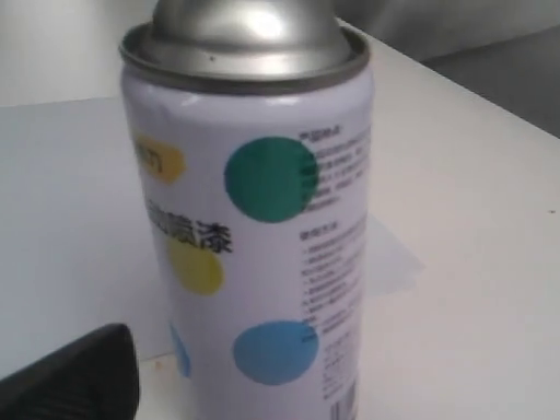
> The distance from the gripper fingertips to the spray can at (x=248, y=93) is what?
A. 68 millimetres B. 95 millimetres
A
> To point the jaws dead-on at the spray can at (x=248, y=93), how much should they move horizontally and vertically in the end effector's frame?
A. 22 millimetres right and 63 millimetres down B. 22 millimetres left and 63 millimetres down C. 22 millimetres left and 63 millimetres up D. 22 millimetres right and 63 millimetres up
C
